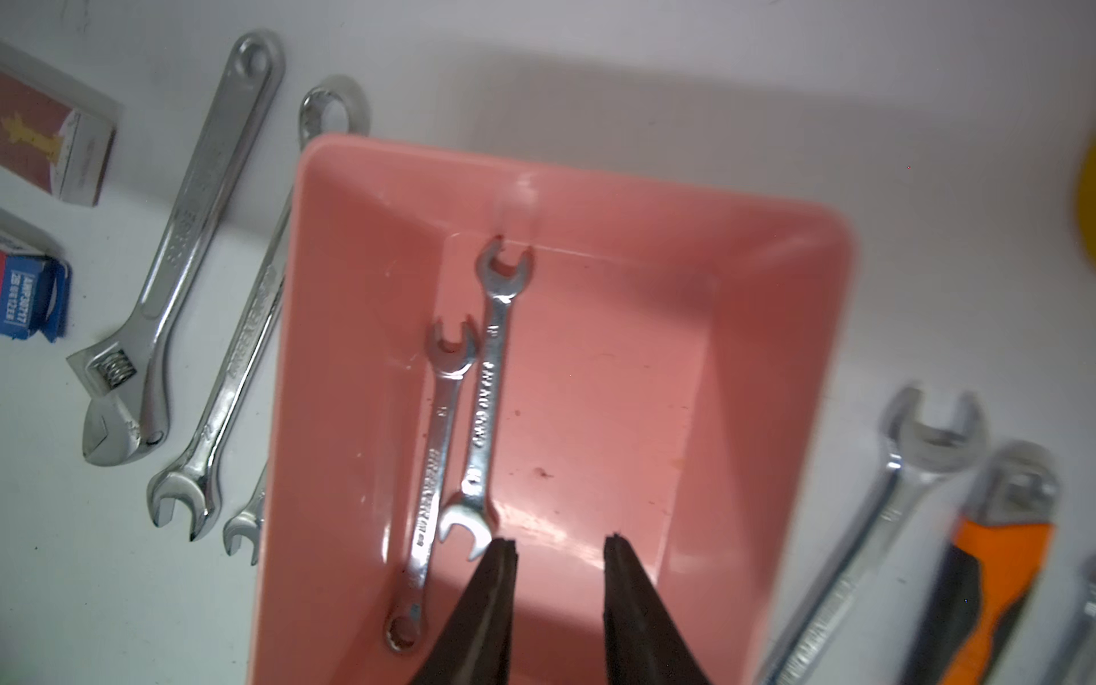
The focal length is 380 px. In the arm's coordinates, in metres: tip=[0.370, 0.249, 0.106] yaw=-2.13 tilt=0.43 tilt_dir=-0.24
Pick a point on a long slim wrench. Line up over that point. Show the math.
Long slim wrench: pixel (120, 367)
Going straight down, the gripper lands at: (577, 436)
Gap right in the picture ≈ -0.264 m
Gap up in the picture ≈ 0.028 m
Picture right, in the arm's axes = (cos(yaw), sin(yaw)) = (cos(-2.13), sin(-2.13)) = (-0.531, -0.848)
Picture up, in the arm's axes = (-sin(yaw), cos(yaw)) = (0.848, -0.531)
Move = gap right * picture right + gap up * picture up = -0.264 * (-0.531, -0.848) + 0.028 * (0.848, -0.531) = (0.164, 0.209) m
Target = tip + move = (0.370, 0.249) + (0.164, 0.209) = (0.534, 0.458) m
Distance to move = sqrt(0.164^2 + 0.209^2) = 0.266 m
Lined up before moving (within 0.02 m)? 0.266 >= 0.02, so no
